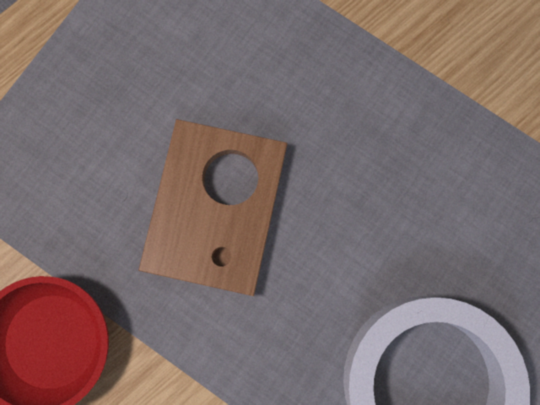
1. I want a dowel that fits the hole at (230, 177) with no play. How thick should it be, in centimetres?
around 3.5cm
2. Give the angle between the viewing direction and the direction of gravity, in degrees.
around 8°
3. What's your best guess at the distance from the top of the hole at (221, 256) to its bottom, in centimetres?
around 1.0cm
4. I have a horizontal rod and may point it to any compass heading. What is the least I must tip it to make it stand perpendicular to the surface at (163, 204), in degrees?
around 90°
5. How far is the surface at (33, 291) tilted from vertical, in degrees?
around 31°
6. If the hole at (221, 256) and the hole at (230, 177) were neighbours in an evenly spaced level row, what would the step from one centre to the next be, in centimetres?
around 5.0cm
